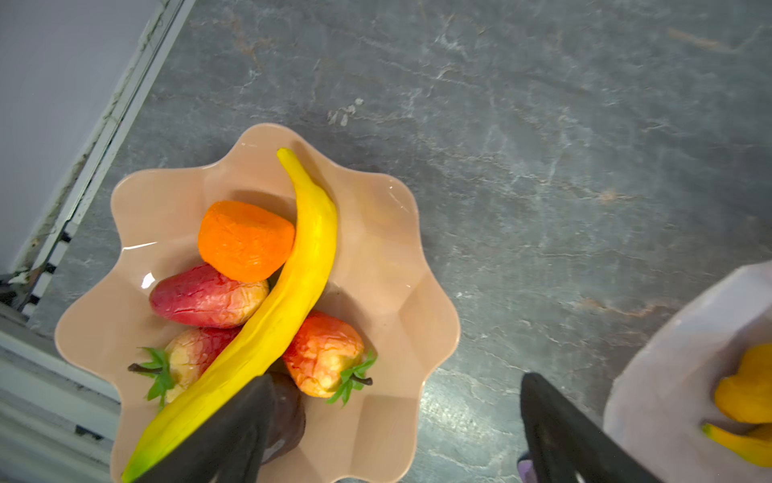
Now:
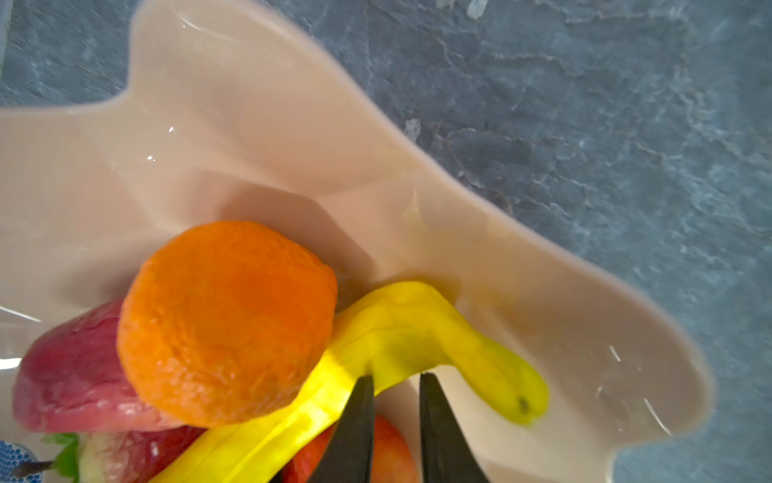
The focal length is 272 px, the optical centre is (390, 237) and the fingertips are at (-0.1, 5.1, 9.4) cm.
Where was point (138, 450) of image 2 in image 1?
[207, 341]
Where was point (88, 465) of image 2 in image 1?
[177, 354]
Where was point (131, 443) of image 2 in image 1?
[203, 338]
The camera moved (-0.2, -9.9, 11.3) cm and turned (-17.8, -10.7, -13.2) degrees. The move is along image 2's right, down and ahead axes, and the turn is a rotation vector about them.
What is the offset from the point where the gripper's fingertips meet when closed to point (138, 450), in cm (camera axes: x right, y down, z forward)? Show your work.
Same point in image 1: (207, 341)
Lens distortion: small
Without the rotation = (207, 341) rotated by (17.8, 10.7, 13.2) degrees = (272, 215)
Shift in y = 215 - 450 = -235 px
Pixels from centre = 215 - 237 = -22 px
Depth = (focal length * move down - pixels from centre * move ahead) / shift = (272 * (-9.9) - (-22) * 11.3) / (-235) = (-2692.8 - (-248.6)) / (-235) = -2444.2 / (-235) = 10.4 cm
Right of the camera ~ -9.7 cm
Down from the camera ~ 7.6 cm
Offset = (right, down, depth) - fingertips = (-9.7, 7.6, 10.4) - (-0.1, 5.1, 9.4) = (-9.6, 2.5, 1.0) cm
Would the fingertips close on that exact spot? no
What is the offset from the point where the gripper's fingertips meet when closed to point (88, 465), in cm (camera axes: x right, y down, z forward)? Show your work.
Same point in image 1: (177, 354)
Lens distortion: small
Without the rotation = (177, 354) rotated by (17.8, 10.7, 13.2) degrees = (249, 219)
Shift in y = 219 - 465 = -246 px
Pixels from centre = 219 - 237 = -18 px
Depth = (focal length * move down - pixels from centre * move ahead) / shift = (272 * (-9.9) - (-18) * 11.3) / (-246) = (-2692.8 - (-203.4)) / (-246) = -2489.4 / (-246) = 10.1 cm
Right of the camera ~ -11.3 cm
Down from the camera ~ 7.9 cm
Offset = (right, down, depth) - fingertips = (-11.3, 7.9, 10.1) - (-0.1, 5.1, 9.4) = (-11.2, 2.8, 0.7) cm
Would the fingertips close on that exact spot? no
